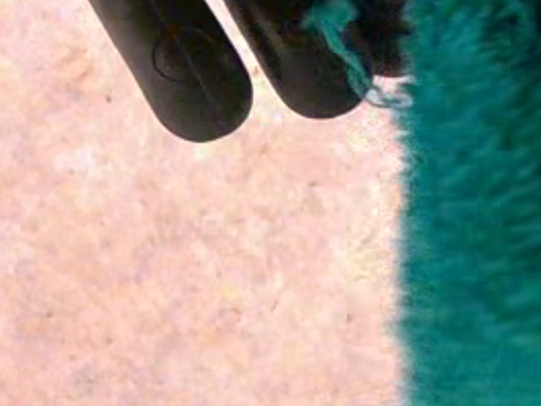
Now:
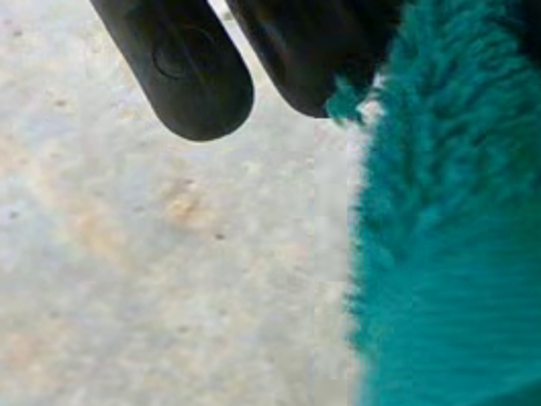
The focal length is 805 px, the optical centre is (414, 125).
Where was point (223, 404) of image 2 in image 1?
[100, 235]
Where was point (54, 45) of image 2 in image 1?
out of view
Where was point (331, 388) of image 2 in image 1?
[192, 230]
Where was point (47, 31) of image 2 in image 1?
out of view
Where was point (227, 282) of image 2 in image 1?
[111, 137]
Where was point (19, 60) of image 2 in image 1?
out of view
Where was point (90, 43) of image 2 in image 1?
out of view
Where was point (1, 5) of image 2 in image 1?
out of view
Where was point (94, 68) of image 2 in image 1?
out of view
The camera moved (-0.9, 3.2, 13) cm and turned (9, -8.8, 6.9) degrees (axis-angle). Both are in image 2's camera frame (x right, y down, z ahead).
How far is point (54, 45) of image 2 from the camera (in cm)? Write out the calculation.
Match in image 1: out of view, so can't triangulate
Depth ≈ 57.2 cm
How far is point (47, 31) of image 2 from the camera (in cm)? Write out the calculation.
Match in image 1: out of view, so can't triangulate
Depth ≈ 57.4 cm
